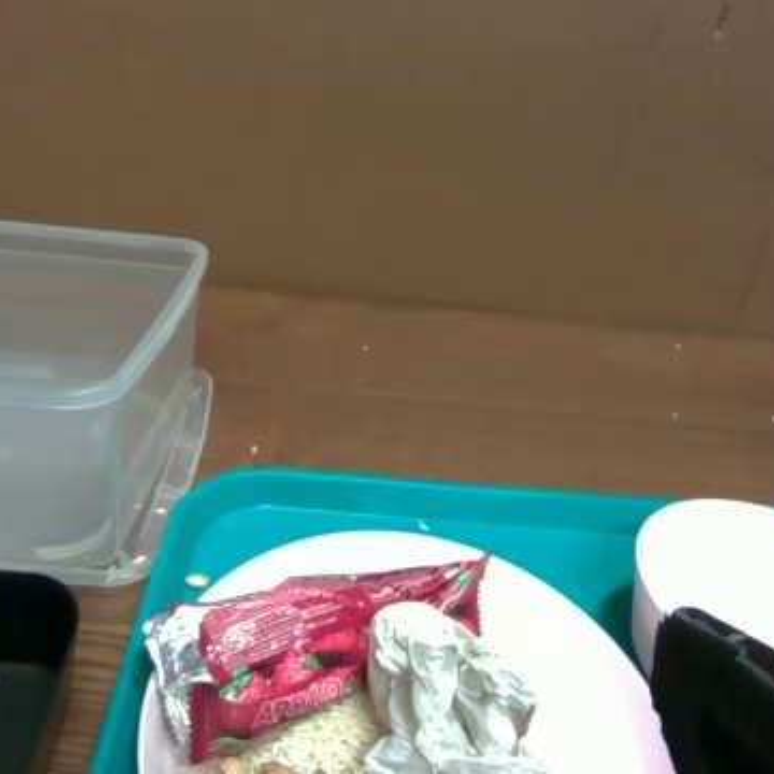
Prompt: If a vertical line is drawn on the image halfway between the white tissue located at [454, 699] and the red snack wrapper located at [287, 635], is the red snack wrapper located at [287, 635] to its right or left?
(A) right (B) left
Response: B

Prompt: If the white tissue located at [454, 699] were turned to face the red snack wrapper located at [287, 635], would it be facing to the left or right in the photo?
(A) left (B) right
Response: A

